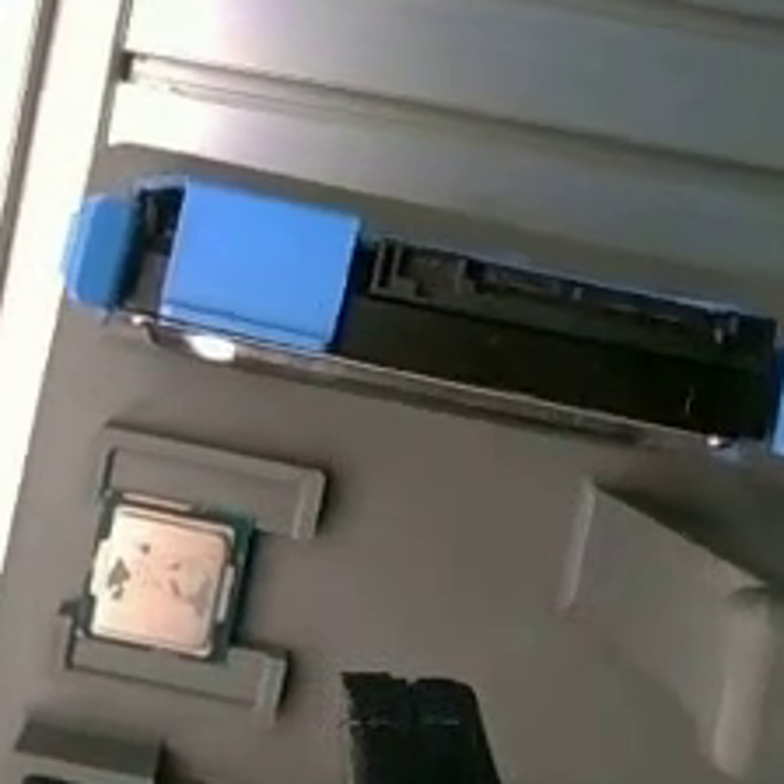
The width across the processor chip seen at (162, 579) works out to 35 millimetres.
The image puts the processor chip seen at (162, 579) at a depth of 338 millimetres.
